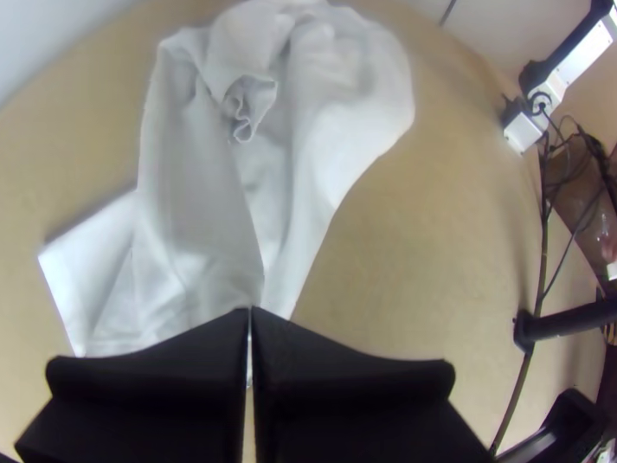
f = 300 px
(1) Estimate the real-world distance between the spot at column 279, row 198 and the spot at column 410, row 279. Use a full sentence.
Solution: Going straight from the spot at column 279, row 198 to the spot at column 410, row 279 covers 14 centimetres.
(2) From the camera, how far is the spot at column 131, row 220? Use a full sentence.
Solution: From the lens, the spot at column 131, row 220 is about 21 centimetres away.
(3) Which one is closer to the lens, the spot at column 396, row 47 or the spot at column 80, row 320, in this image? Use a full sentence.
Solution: The nearer to the camera, of the spot at column 396, row 47 and the spot at column 80, row 320, is the spot at column 80, row 320.
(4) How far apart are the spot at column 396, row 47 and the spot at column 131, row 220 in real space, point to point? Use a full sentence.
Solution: The estimated distance from the spot at column 131, row 220 to the spot at column 396, row 47 is 37 centimetres.
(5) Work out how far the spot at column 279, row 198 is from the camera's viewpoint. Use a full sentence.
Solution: The estimated depth of the spot at column 279, row 198 from the camera is 23 centimetres.
